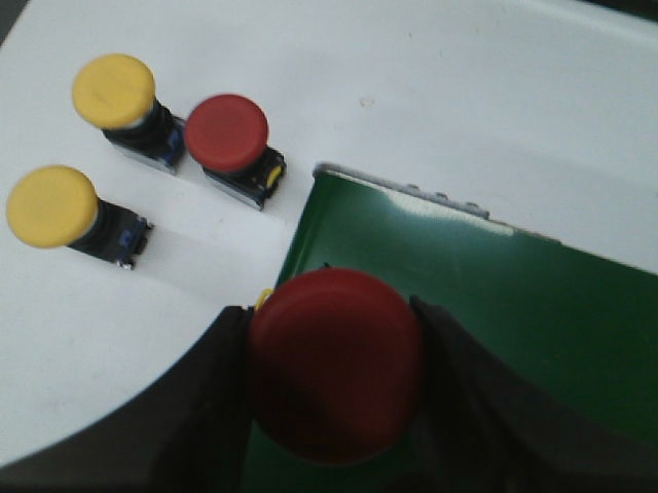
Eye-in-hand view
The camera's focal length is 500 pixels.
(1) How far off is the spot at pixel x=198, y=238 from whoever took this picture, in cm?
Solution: 29.4 cm.
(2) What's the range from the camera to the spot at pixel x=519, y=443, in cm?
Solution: 6.9 cm.
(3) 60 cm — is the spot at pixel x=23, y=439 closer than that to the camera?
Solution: Yes.
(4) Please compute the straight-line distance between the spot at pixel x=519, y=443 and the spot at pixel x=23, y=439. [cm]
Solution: 28.7 cm.
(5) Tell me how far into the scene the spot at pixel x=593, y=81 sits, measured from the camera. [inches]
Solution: 12.5 in.
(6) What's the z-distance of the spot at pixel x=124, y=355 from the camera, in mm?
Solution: 279 mm.
